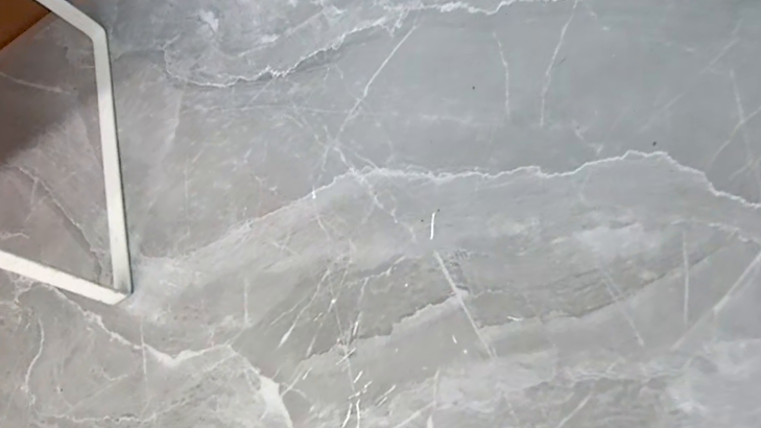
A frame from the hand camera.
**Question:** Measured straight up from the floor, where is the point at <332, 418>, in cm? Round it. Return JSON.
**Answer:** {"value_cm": 0}

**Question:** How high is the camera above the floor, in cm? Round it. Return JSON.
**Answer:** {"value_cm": 27}

